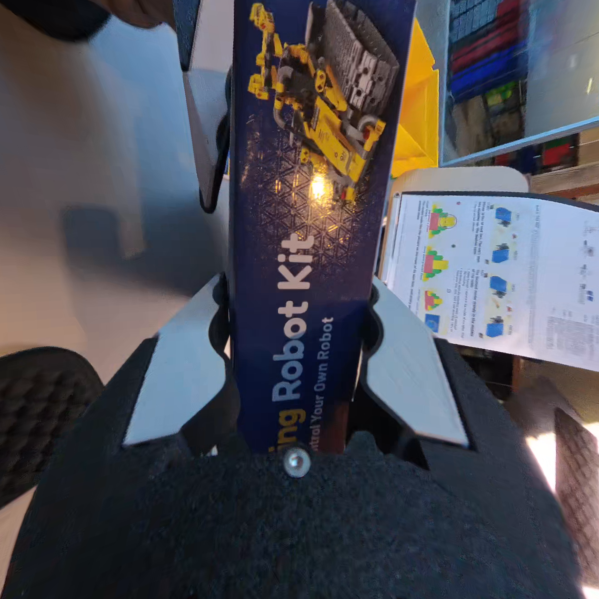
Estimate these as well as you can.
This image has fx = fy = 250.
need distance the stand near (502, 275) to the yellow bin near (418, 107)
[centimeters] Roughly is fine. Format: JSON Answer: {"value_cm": 45}
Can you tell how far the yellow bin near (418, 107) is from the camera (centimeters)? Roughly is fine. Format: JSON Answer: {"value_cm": 60}
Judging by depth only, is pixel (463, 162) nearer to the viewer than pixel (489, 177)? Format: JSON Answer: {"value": false}
